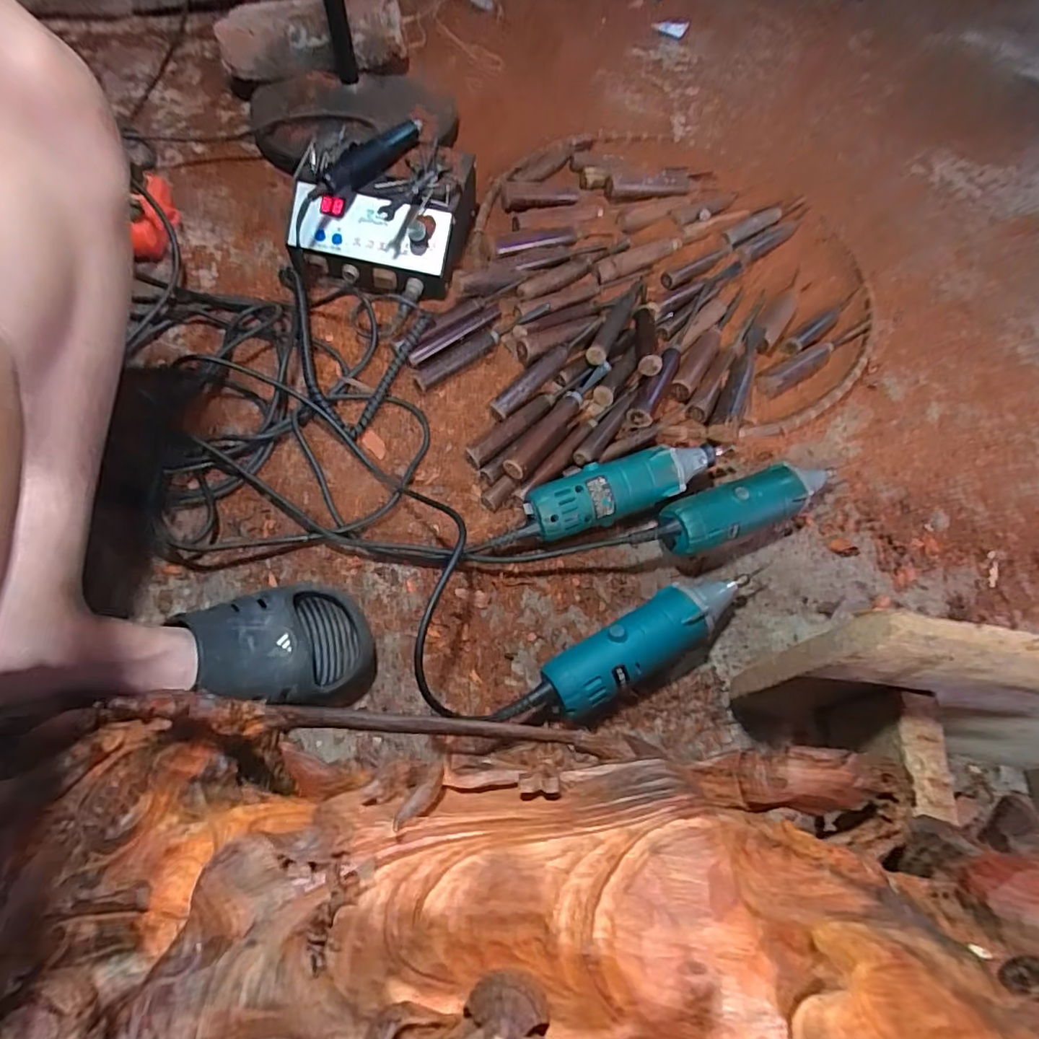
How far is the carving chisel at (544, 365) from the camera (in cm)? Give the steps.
Opposite edges: (492, 415), (598, 321)
Real size: about 15.4 cm
Size in pixels = sqrt((598 - 492)^2 + (415 - 321)^2) = 142 px
Focal length: about 550 px
Distance = focal length * real size / size in pixels = 550 * 15.4 / 142 = 59.6 cm
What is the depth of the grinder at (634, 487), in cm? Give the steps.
Opposite edges: (534, 530), (720, 447)
Real size: about 19.7 cm
Size in pixels = sqrt((720 - 534)^2 + (530 - 447)^2) = 204 px
Distance = focal length * real size / size in pixels = 550 * 19.7 / 204 = 53.1 cm
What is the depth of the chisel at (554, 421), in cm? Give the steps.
Opposite edges: (607, 370), (507, 476)
Real size: about 14.9 cm
Size in pixels = sqrt((607 - 507)^2 + (476 - 370)^2) = 146 px
Distance = focal length * real size / size in pixels = 550 * 14.9 / 146 = 56.1 cm
